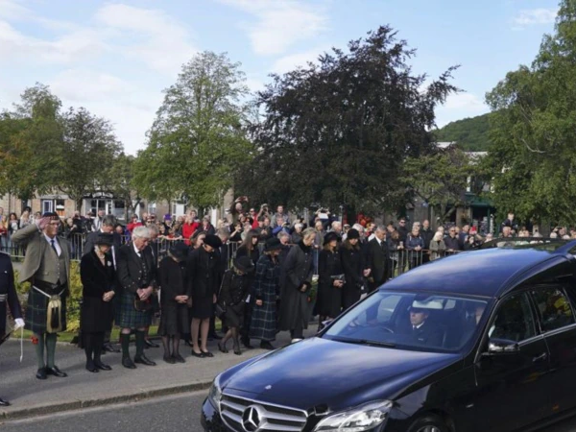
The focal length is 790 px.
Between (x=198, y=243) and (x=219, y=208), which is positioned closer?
(x=198, y=243)

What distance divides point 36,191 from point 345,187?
38.2m

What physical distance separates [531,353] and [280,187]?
3399 cm

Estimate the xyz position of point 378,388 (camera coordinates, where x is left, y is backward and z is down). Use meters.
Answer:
(-0.63, -5.52, 1.20)

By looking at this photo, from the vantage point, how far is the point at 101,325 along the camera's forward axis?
1004 cm

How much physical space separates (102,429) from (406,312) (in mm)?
3199

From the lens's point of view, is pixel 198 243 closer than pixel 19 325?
No

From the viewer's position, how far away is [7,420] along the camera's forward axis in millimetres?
8120

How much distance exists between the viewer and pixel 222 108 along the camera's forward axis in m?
54.8

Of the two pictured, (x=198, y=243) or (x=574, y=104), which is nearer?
(x=198, y=243)

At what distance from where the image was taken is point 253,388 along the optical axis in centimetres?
578

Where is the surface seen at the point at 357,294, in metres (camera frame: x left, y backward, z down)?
(-1.21, -13.77, 1.36)

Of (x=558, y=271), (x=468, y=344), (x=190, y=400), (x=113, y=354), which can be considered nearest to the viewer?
(x=468, y=344)

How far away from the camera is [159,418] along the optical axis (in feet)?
26.8

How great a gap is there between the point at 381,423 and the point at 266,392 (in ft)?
2.87

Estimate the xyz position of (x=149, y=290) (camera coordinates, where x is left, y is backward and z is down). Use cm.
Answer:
(181, -1044, 97)

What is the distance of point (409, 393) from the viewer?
5520 mm

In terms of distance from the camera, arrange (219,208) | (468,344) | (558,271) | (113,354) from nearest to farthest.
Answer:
(468,344) < (558,271) < (113,354) < (219,208)

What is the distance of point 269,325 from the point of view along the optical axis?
12.0 meters

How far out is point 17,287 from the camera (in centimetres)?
1464

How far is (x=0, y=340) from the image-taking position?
8491mm

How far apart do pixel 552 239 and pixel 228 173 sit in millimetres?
44921

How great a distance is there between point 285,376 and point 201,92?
164ft
